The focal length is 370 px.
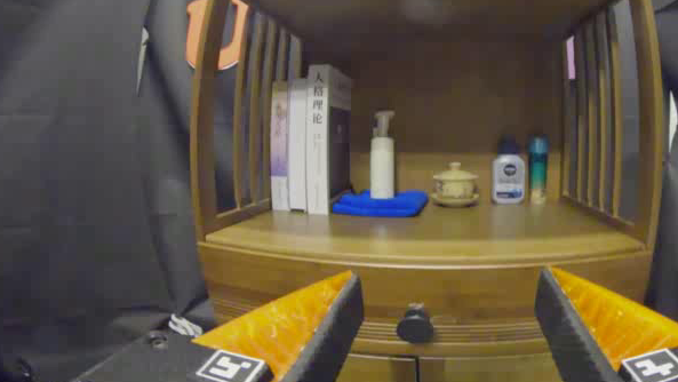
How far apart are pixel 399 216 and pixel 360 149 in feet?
0.696

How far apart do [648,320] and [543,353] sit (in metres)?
0.333

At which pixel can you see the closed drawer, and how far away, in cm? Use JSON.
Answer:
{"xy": [443, 308], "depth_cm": 36.6}

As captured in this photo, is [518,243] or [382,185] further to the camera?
[382,185]

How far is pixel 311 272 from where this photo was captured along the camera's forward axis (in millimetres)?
403

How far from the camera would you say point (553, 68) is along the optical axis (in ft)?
1.925

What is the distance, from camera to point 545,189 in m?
0.632

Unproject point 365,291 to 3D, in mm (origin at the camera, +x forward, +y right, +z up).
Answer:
(387, 22, -124)

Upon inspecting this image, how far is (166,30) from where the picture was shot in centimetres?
109.0

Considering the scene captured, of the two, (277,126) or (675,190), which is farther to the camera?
(675,190)

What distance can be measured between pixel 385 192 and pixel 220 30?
16.81 inches

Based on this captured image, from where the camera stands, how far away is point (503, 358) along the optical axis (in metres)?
0.351

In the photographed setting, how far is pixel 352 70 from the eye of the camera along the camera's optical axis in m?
0.702

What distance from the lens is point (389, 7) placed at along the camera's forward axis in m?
0.495

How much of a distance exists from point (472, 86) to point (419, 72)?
0.361ft

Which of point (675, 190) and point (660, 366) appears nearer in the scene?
point (660, 366)

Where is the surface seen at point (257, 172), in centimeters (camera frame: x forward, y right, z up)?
(60.8, -13.7, 3.1)

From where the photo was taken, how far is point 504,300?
1.138 feet
